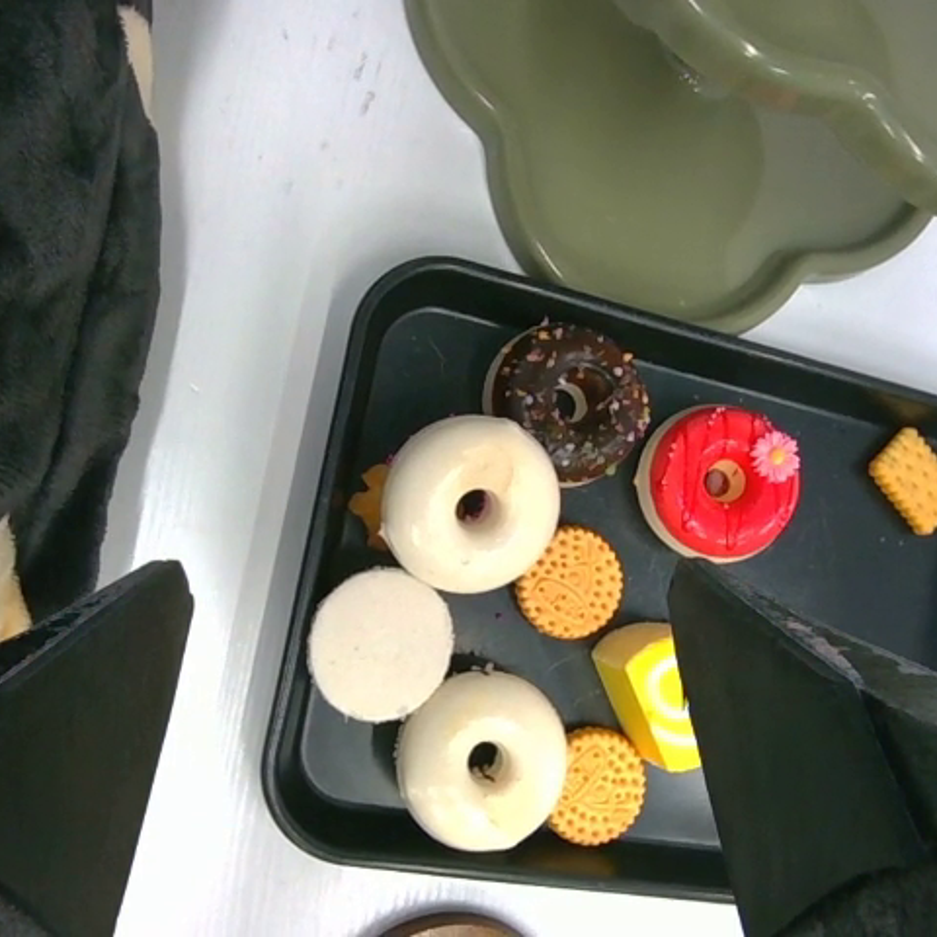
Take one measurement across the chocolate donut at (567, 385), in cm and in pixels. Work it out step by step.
True size ≈ 6.8 cm
Edge pixels: (514, 340), (632, 454)
Size in the image = √((632 - 514)² + (454 - 340)²) = 164 px
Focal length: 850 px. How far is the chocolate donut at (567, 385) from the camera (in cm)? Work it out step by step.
Depth = focal length · true size / size in the image = 850 · 6.8 / 164 = 35.2 cm
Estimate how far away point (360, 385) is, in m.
0.334
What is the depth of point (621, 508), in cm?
37.9
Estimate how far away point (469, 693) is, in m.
0.330
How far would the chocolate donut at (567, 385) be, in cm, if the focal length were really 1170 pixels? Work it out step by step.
Depth = focal length · true size / size in the image = 1170 · 6.8 / 164 = 48.5 cm
